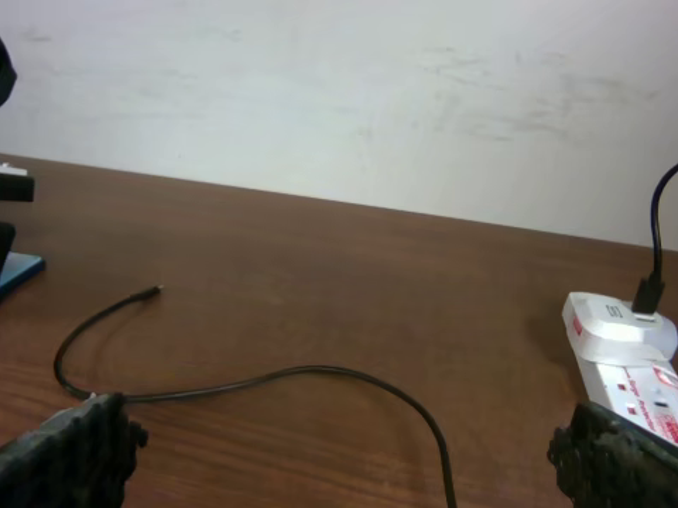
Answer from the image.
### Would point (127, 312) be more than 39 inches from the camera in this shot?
no

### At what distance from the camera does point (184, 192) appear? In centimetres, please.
63.7

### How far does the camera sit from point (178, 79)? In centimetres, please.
61.1

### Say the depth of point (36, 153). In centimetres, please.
70.9

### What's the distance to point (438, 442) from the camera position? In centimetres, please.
29.8

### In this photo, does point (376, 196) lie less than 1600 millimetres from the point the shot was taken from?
yes

